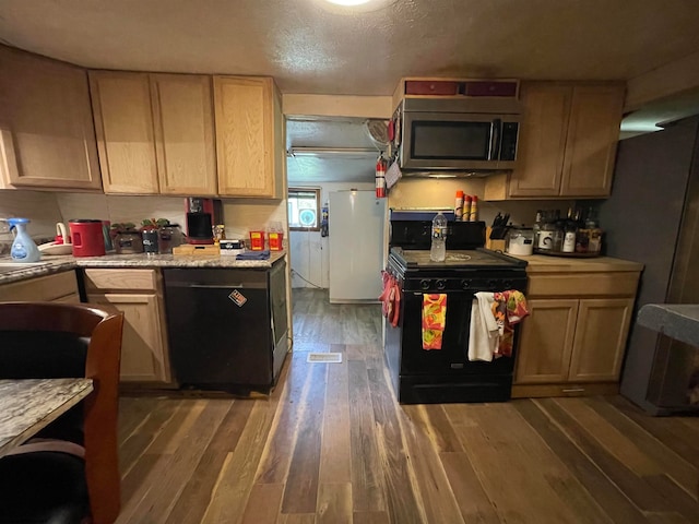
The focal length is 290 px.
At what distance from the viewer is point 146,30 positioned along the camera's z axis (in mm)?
1440

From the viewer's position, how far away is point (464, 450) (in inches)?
60.6

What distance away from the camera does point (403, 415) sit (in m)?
1.80

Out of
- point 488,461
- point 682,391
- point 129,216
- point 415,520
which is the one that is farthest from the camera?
point 129,216

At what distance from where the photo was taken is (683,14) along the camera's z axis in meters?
1.30

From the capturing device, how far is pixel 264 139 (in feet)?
6.55

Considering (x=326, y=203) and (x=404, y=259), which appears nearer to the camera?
(x=404, y=259)

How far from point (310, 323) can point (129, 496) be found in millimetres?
2071

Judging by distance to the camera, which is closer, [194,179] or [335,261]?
[194,179]

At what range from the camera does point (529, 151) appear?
2020mm

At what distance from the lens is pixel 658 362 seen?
69.3 inches

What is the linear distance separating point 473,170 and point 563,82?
2.70 ft

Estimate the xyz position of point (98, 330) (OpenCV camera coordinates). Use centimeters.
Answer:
(-55, 15, 64)

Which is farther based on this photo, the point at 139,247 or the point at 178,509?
the point at 139,247

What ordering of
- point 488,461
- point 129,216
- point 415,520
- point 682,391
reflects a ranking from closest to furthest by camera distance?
point 415,520 < point 488,461 < point 682,391 < point 129,216

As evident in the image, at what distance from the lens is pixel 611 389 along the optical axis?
198 centimetres

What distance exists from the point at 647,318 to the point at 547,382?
1518mm

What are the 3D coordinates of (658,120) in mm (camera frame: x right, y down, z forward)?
(2503, -1148, 2377)

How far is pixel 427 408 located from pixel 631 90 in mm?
2489

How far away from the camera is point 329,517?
1188 mm

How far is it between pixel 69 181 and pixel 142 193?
1.29 feet

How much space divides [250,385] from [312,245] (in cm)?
282

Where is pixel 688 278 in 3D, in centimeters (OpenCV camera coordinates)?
(190, 9, 164)
